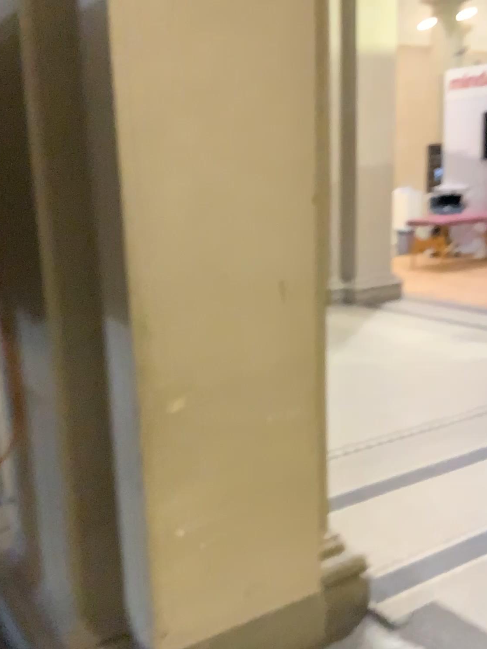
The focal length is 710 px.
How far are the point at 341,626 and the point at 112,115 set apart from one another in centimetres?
171

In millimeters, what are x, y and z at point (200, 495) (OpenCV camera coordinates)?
(-114, 456, 1885)

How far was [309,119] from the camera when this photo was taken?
1.87 meters

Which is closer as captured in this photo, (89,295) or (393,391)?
(89,295)

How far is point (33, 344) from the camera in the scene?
6.58 feet

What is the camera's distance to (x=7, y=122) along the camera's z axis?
191cm

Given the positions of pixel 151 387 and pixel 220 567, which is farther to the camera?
pixel 220 567

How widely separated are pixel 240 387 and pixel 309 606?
2.48 feet

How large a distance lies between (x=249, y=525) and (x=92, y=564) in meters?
0.46

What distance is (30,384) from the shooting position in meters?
2.08

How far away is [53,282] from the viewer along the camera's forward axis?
179cm

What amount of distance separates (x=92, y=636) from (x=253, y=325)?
3.24 ft

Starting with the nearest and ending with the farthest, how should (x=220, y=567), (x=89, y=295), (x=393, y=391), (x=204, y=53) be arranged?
(x=204, y=53), (x=89, y=295), (x=220, y=567), (x=393, y=391)

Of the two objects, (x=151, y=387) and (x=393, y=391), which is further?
(x=393, y=391)

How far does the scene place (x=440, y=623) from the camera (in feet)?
7.57

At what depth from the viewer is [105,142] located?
1.66 metres

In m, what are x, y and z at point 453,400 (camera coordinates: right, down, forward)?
(1.32, 0.48, 4.51)

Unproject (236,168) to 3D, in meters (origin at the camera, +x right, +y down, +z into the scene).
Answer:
(-0.02, -0.39, 1.79)

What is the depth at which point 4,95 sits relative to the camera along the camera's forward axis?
1890 millimetres

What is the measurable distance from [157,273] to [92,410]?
437mm

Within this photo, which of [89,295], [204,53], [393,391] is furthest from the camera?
[393,391]

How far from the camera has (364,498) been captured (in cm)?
318

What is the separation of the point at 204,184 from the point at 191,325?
13.9 inches
